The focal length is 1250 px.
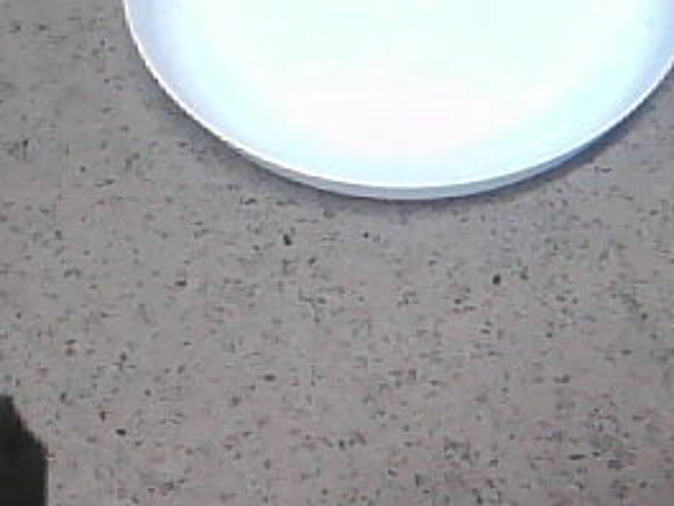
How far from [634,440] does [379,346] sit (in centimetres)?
7.2

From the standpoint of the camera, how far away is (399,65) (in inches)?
15.37

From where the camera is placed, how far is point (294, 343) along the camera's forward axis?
34.6cm

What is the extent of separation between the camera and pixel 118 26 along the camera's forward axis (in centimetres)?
41.0

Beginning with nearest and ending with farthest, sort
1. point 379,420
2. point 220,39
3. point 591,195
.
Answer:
point 379,420, point 591,195, point 220,39

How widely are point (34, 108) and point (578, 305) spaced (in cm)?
17.9

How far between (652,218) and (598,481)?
8.3 centimetres

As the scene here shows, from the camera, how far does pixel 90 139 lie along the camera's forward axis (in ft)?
1.270

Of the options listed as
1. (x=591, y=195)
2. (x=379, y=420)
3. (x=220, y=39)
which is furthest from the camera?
(x=220, y=39)

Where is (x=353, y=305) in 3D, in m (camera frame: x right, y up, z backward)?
(0.005, -0.015, -0.352)

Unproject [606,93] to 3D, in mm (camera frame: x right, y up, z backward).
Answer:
(82, 49, -377)

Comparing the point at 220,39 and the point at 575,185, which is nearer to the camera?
the point at 575,185

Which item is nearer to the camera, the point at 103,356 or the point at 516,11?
the point at 103,356

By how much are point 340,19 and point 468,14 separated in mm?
41

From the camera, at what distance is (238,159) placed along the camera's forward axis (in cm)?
37.9

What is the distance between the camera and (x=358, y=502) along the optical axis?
1.058 ft

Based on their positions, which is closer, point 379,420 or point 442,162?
point 379,420

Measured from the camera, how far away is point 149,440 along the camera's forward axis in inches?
13.16

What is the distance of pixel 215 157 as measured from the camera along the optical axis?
0.381 meters

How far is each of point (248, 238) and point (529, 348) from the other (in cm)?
8.7

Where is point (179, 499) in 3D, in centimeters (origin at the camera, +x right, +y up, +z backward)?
(-4.0, -6.3, -32.5)

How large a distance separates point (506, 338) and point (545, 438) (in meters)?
0.030

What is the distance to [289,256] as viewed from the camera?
0.361m
